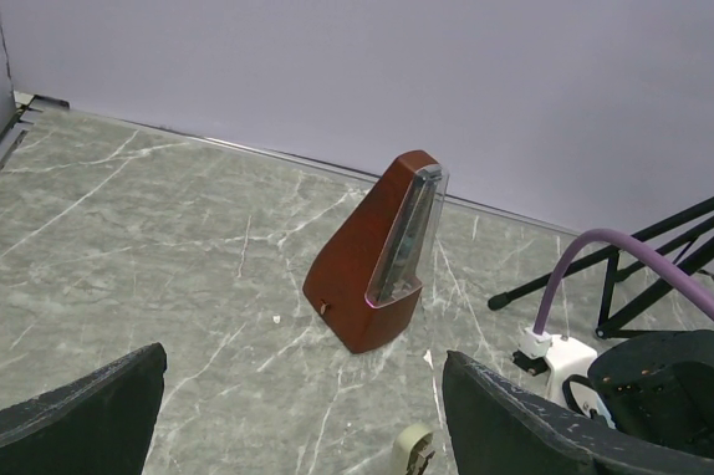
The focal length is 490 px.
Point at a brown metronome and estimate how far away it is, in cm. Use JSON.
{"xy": [363, 286], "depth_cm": 47.9}
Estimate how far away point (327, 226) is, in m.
0.640
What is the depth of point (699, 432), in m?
0.262
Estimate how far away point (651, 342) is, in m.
0.291
